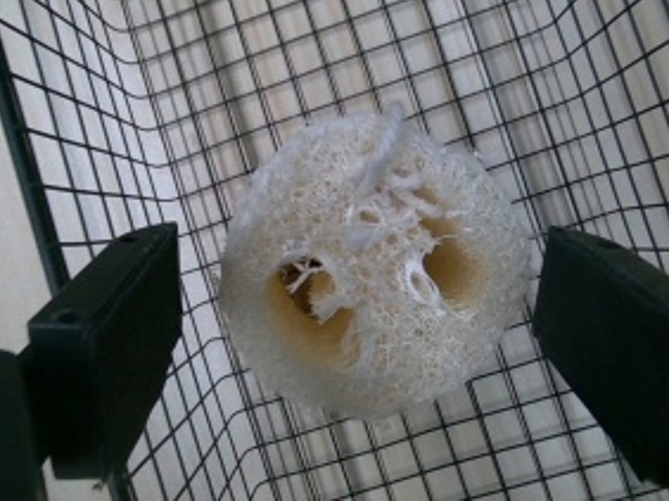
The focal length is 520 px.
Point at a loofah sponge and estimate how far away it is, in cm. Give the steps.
Position in the image: (376, 257)
Edge pixels: (247, 194), (493, 348)
Span in pixels = √((493 - 247)² + (348 - 194)²) = 290 px
Real span ≈ 5.7 cm
Depth = focal length × real span / span in pixels = 520 × 5.7 / 290 = 10.2 cm
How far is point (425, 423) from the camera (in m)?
0.178
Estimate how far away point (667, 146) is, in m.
0.170
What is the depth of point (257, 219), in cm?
9.7
